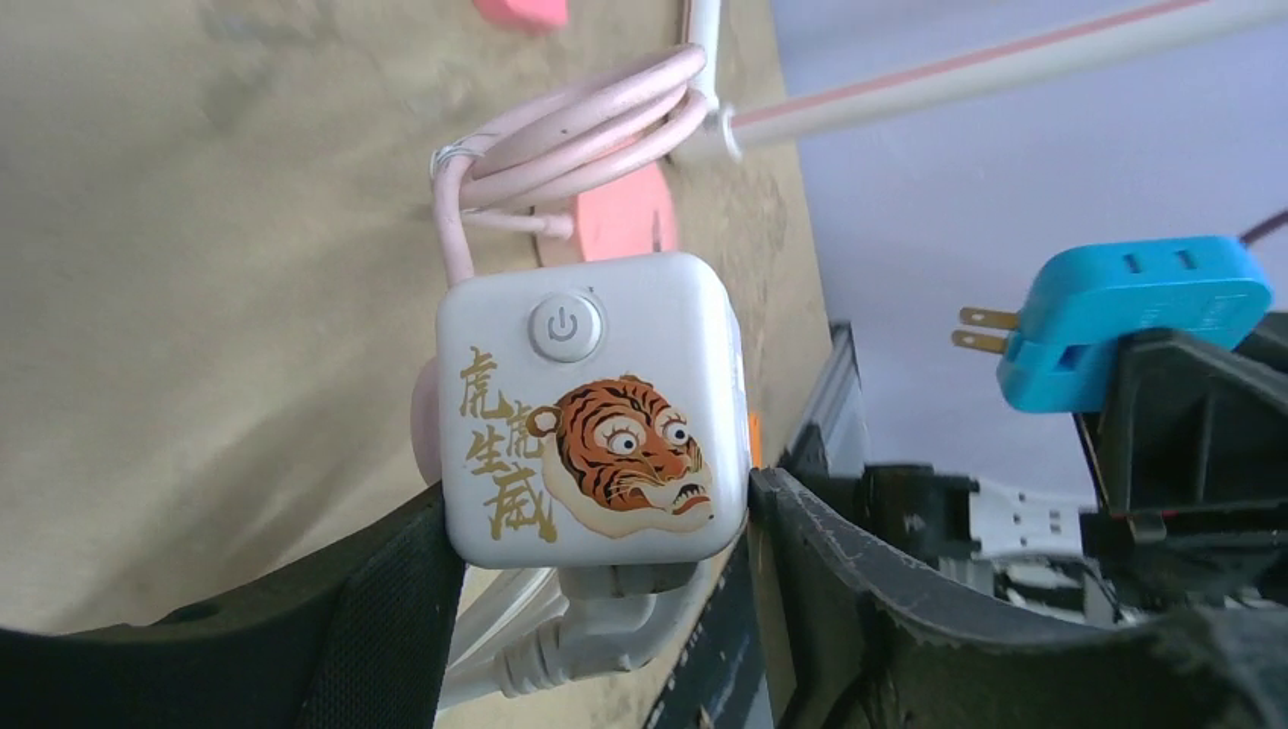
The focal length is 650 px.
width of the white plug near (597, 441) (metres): 0.055
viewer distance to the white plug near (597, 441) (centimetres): 11.3
